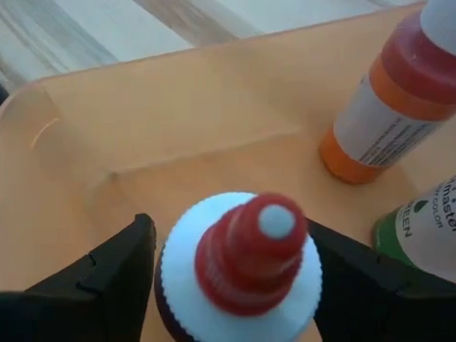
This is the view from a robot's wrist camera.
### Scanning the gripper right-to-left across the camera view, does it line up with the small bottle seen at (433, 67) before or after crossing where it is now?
Before

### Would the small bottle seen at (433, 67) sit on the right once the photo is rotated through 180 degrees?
No

